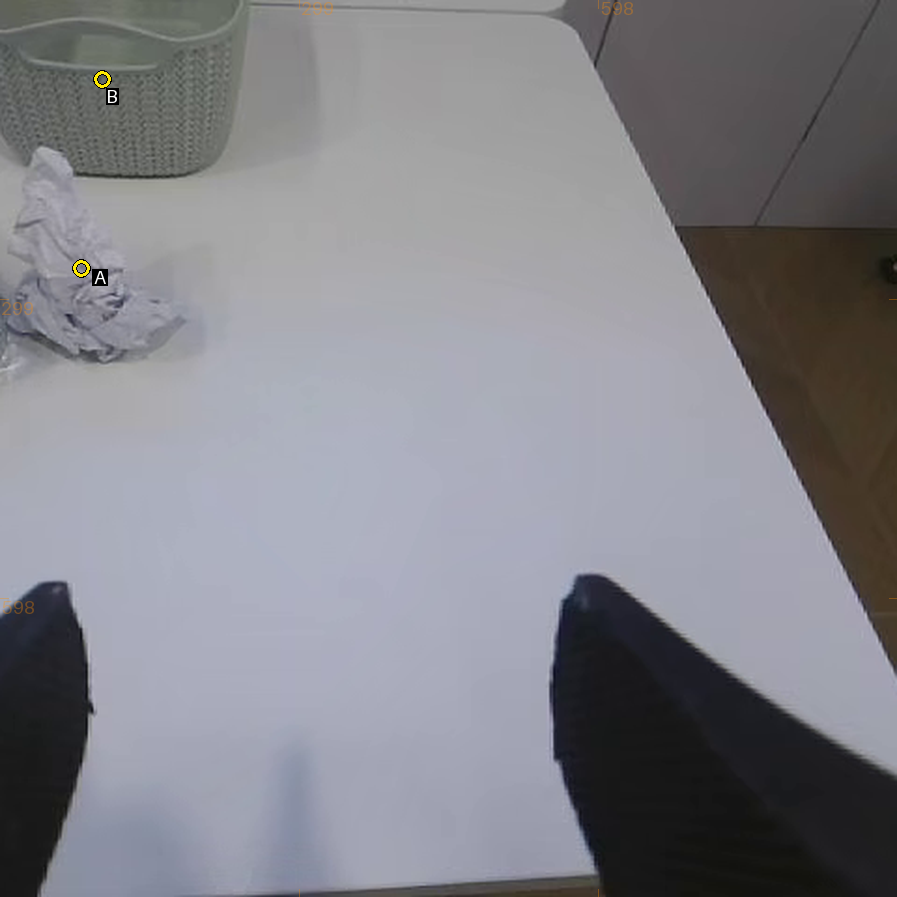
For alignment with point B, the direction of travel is left.
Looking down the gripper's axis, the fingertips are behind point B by 16 inches.
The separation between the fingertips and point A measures 12 inches.
